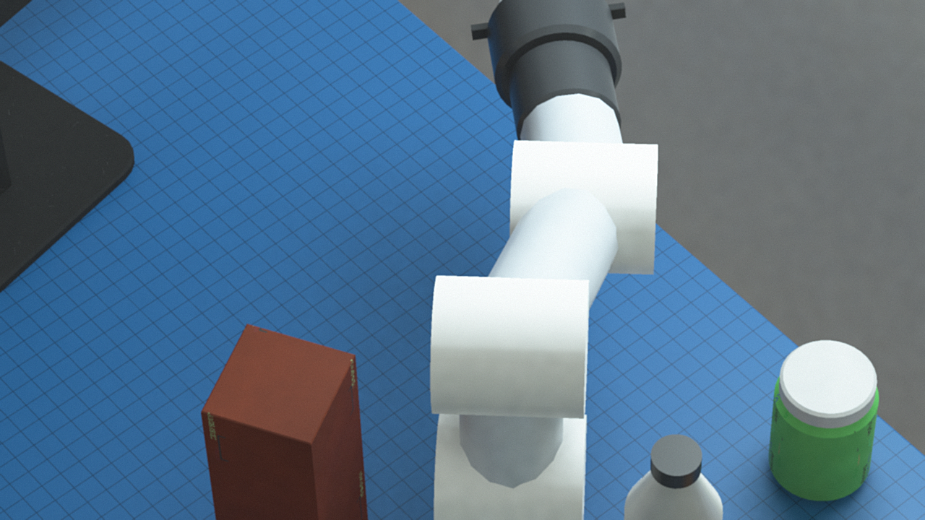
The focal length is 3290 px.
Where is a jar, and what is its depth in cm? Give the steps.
Position in the image: (823, 421)
Edge pixels: (813, 500), (833, 341)
Span in pixels = √((833 − 813)² + (500 − 341)²) = 160 px
Real span ≈ 10.8 cm
Depth = focal length × real span / span in pixels = 3290 × 10.8 / 160 = 222.1 cm
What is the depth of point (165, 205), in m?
2.296
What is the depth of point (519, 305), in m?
1.870
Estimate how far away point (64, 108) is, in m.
2.341
